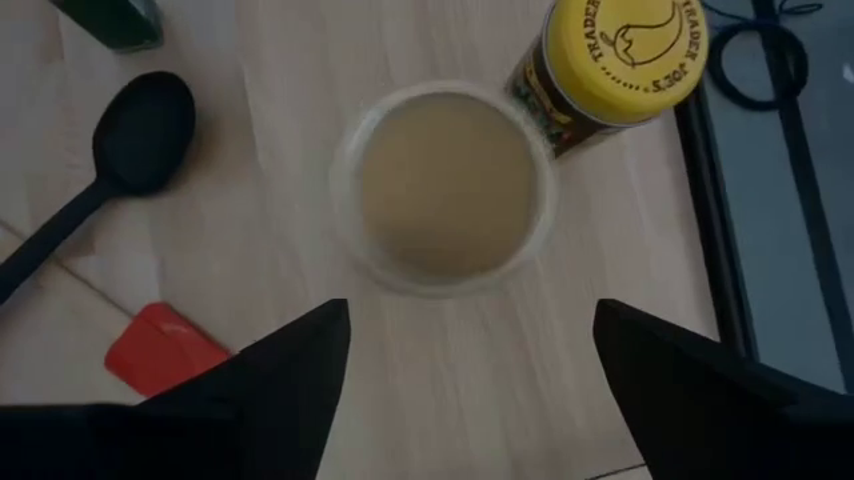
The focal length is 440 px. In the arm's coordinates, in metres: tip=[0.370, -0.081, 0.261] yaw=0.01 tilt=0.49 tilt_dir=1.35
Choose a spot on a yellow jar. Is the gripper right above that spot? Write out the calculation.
Yellow jar: at (625, 54)
Spot straight below the gripper: (423, 302)
Offset right in the image ~ 0.048 m
Offset up in the image ~ 0.076 m
Image right, in the arm's axes = (cos(yaw), sin(yaw)) = (cos(0.01), sin(0.01)) = (1.000, 0.010)
Image up, in the arm's axes = (-sin(yaw), cos(yaw)) = (-0.010, 1.000)
Move = offset right * image right + offset up * image up = 0.048 * (1.000, 0.010) + 0.076 * (-0.010, 1.000) = (0.047, 0.076) m
New position = tip + move = (0.370, -0.081) + (0.047, 0.076) = (0.417, -0.005) m
Distance to move = sqrt(0.047**2 + 0.076**2) = 0.089 m
Lined up (within 0.02 m)? 0.089 >= 0.02, so no
